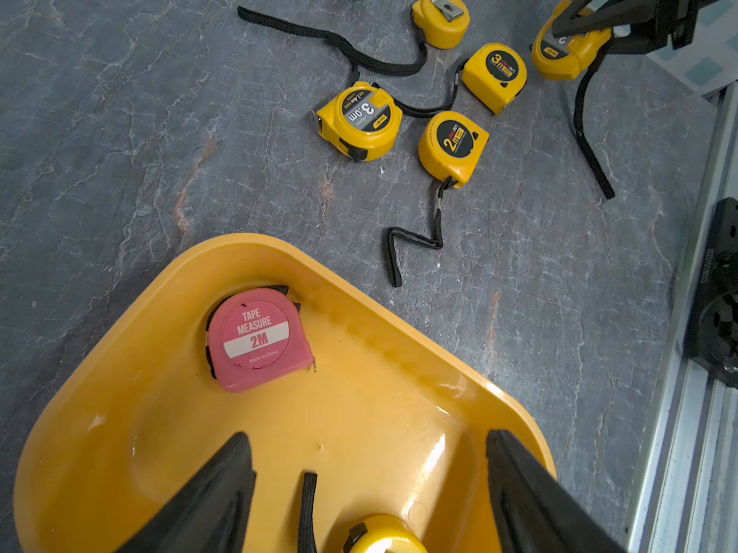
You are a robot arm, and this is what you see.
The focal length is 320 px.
<question>aligned with the pink tape measure at <257, 337> within 5 cm? Write 1 for yes and 0 for no.</question>
<answer>0</answer>
<question>Compute the distance along the gripper's forward axis from the finger tips to the pink tape measure at <257, 337>. A rough figure will do.</question>
<answer>10 cm.</answer>
